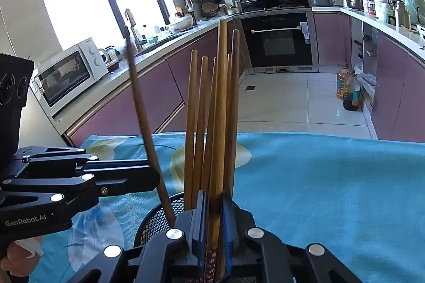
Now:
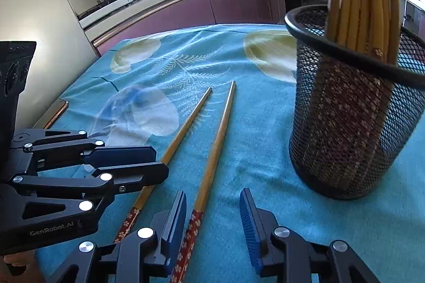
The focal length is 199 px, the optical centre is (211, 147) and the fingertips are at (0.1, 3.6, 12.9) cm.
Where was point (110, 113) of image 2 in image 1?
[83, 226]
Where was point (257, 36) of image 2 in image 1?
[181, 153]
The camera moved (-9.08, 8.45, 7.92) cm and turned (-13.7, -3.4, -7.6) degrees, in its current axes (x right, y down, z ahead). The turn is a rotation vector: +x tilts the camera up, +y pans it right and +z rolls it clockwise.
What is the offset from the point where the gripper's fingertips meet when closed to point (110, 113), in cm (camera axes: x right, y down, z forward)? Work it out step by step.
Match in image 1: (83, 226)
Lens distortion: too large to triangulate
Depth ≈ 23.5 cm
Right of the camera ≈ -13.3 cm
Down from the camera ≈ -4.5 cm
Offset = (right, down, depth) - fingertips = (-13.3, -4.5, 23.5) - (0.1, 3.6, 12.9) = (-13.4, -8.1, 10.6) cm
Would closing now pinch that exact spot? no
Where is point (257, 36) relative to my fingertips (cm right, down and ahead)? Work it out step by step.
Match in image 1: (181, 153)
Lens distortion: too large to triangulate
Depth ≈ 24.9 cm
Right of the camera ≈ 6.6 cm
Down from the camera ≈ -16.0 cm
Offset = (right, down, depth) - fingertips = (6.6, -16.0, 24.9) - (0.1, 3.6, 12.9) = (6.5, -19.6, 12.0) cm
Would closing now pinch that exact spot? no
